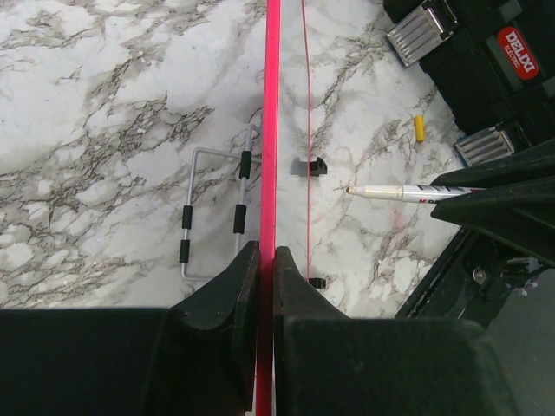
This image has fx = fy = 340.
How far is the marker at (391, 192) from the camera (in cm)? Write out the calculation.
True size ≈ 6.0 cm
Edges: (346, 191), (459, 195)
Size in the image = √((459 − 346)² + (195 − 191)²) = 113 px
Distance from the camera = focal length × true size ÷ size in the image = 340 × 6.0 ÷ 113 = 18.1 cm
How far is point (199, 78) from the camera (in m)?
0.418
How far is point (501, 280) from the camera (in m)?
0.587
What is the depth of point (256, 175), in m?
0.430
